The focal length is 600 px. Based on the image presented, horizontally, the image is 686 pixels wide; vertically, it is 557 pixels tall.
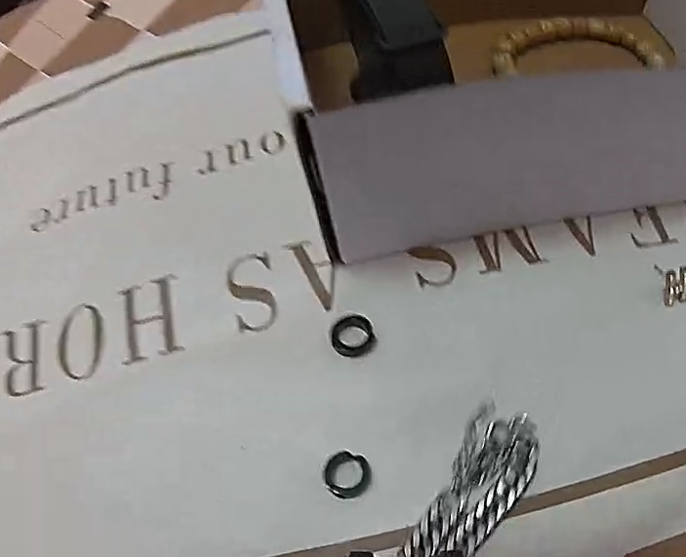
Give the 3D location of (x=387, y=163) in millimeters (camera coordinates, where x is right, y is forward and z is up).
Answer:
(11, 158, 31)

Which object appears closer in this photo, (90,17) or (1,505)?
(1,505)

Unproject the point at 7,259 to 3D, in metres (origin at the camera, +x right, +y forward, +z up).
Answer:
(-0.140, 0.223, 0.015)

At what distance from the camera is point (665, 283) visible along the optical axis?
18.3 cm

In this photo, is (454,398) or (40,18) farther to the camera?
(40,18)

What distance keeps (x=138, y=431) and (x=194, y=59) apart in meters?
0.173

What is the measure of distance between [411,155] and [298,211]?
0.213 ft

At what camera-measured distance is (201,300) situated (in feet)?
0.653

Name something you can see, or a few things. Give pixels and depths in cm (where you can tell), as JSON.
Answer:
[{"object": "thick silver twisted chain", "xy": [486, 487]}, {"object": "gold beaded bracelet", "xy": [579, 43]}, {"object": "white cardboard box", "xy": [554, 170], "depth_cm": 17.2}, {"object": "black band", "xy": [393, 28]}, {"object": "cloth", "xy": [125, 433], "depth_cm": 17.9}]

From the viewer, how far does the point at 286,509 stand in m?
0.162

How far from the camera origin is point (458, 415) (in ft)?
0.556

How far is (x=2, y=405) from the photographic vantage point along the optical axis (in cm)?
19.1

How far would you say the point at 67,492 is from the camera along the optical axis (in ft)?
0.563

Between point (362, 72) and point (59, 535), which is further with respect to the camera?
point (362, 72)

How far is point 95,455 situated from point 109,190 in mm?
107

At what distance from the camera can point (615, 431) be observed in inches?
6.33

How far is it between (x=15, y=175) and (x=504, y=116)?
0.707ft

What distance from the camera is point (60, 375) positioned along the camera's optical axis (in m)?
0.193
